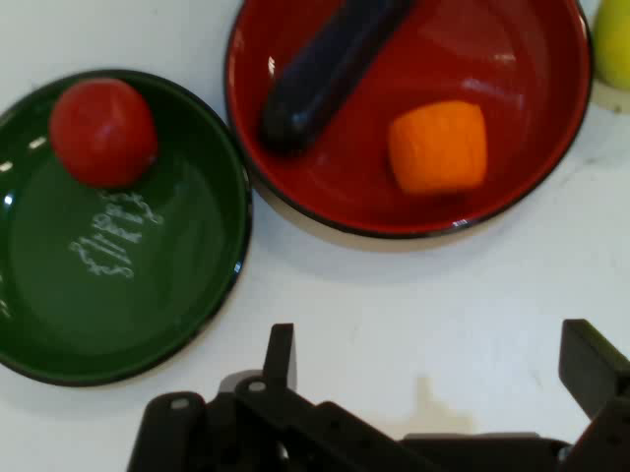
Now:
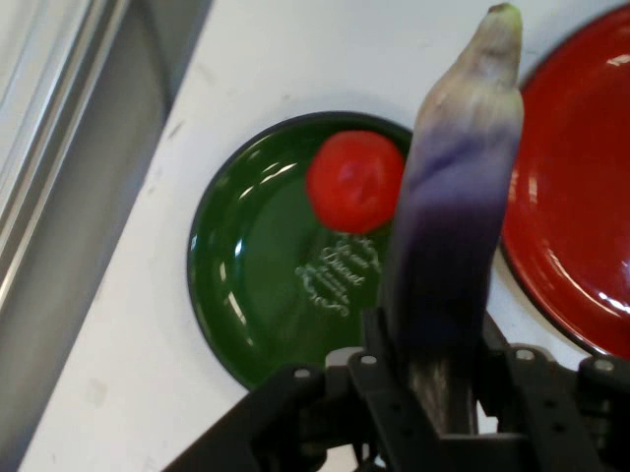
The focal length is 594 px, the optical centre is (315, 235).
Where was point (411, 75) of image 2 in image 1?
[146, 38]
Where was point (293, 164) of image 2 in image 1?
[44, 139]
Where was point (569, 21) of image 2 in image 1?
out of view
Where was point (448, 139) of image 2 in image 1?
out of view
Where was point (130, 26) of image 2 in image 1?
out of view
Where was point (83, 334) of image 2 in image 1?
out of view
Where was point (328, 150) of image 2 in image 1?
[60, 100]
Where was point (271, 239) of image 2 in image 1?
[37, 223]
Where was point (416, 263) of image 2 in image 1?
moved
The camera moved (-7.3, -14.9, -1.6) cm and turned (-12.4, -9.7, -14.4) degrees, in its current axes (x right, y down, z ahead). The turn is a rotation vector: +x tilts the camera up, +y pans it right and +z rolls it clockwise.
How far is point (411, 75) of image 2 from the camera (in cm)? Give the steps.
Same point in image 1: (146, 38)
Lens distortion: small
Without the rotation = (146, 38) rotated by (12.4, 9.7, 14.4) degrees = (313, -137)
Disparity in y = -137 - 75 = -212 px
Pixels from centre = -137 - 235 = -372 px
Depth = (focal length * move down - pixels from centre * move ahead) / disparity = (594 * (-14.9) - (-372) * (-1.6)) / (-212) = (-8850.6 - 595.2) / (-212) = -9445.8 / (-212) = 44.6 cm
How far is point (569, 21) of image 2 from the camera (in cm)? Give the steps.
Same point in image 1: out of view, so can't triangulate
Depth by eye ≈ 42.3 cm
